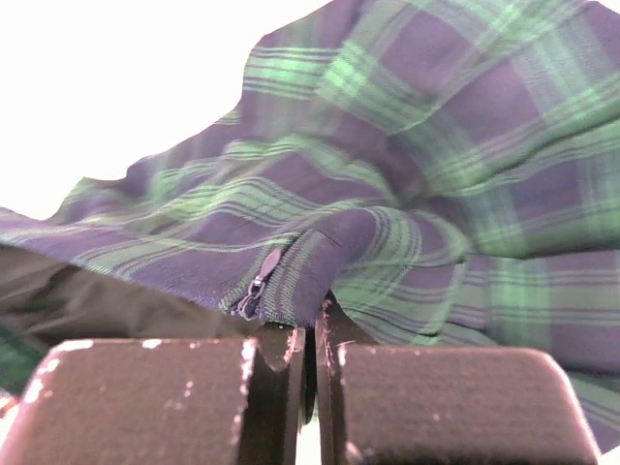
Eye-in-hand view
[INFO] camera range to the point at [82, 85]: 49.1 cm
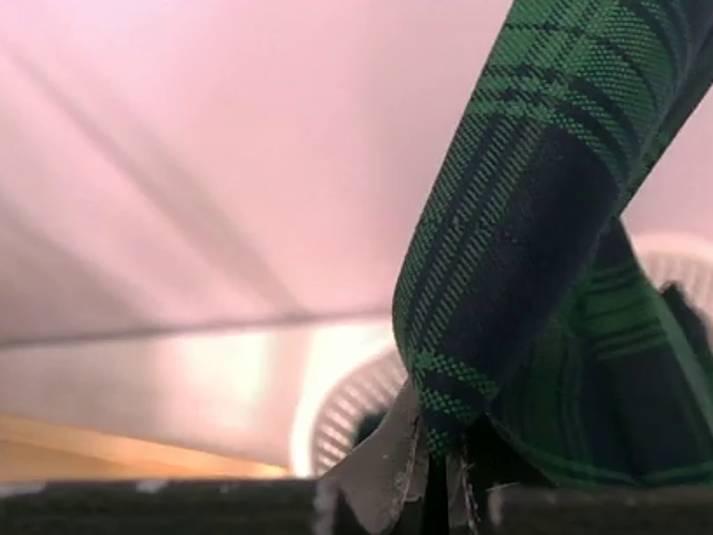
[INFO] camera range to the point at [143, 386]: 69.5 cm
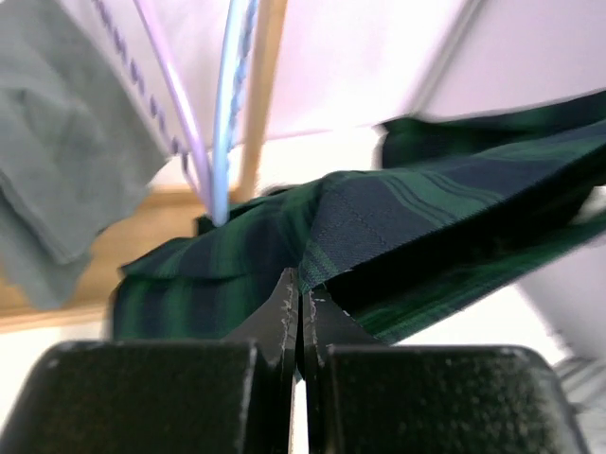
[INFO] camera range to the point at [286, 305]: 9.8 cm
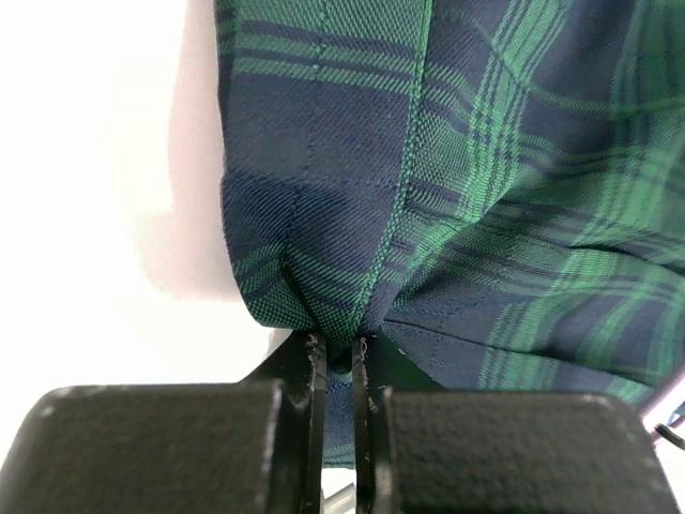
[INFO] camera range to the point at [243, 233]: 10.9 cm
